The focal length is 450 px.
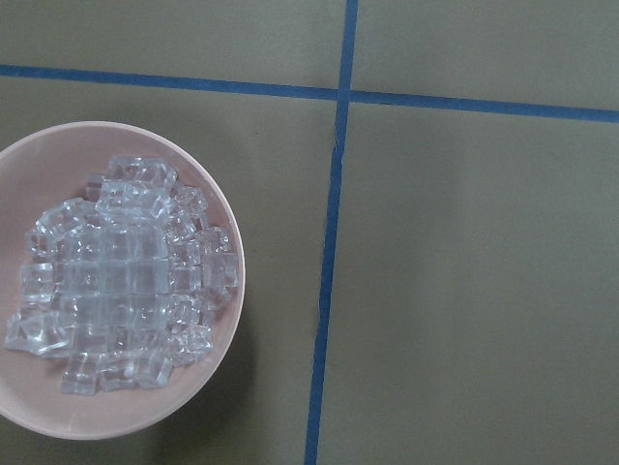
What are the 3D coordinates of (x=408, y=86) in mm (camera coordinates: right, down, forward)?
(84, -124, 385)

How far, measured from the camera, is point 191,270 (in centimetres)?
32.9

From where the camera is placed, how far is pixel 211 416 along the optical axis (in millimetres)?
372

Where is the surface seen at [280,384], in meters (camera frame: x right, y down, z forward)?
(-0.026, 0.127, 0.373)

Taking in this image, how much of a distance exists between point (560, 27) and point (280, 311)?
0.343 metres

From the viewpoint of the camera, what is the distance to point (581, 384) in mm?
366

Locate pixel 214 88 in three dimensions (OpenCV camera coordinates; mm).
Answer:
(-84, -124, 390)

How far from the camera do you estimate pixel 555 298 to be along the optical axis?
371 mm

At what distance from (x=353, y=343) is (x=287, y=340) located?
0.055 m

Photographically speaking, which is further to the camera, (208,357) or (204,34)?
(204,34)

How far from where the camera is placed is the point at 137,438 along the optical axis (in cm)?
37.2

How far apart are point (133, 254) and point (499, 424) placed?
0.318 meters

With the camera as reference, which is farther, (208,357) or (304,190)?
(304,190)

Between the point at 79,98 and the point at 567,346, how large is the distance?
0.467 m

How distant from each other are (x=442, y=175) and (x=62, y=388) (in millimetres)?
336

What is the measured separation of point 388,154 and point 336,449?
9.81 inches

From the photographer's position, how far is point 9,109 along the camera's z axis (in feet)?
1.295

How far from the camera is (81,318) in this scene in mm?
322

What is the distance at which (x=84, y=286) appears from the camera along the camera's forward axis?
32.3cm

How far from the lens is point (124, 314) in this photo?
32.1cm

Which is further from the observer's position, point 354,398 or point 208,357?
point 354,398
